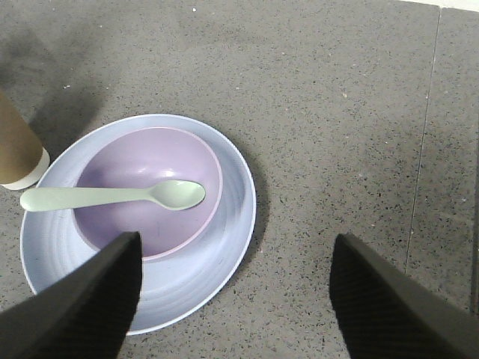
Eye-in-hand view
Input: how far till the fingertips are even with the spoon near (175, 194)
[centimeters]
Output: 22.9 cm from the fingertips.
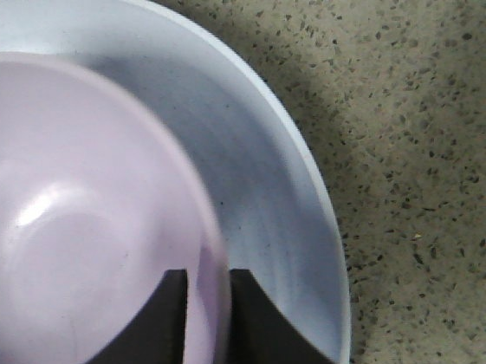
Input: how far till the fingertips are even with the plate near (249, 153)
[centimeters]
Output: 3.5 cm from the fingertips.
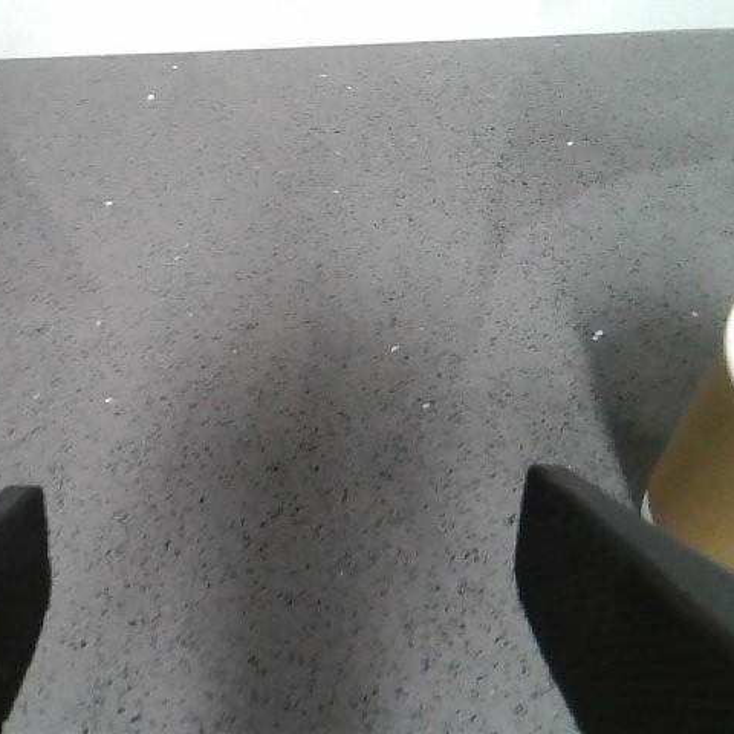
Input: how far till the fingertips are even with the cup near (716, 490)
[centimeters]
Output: 14.1 cm from the fingertips.
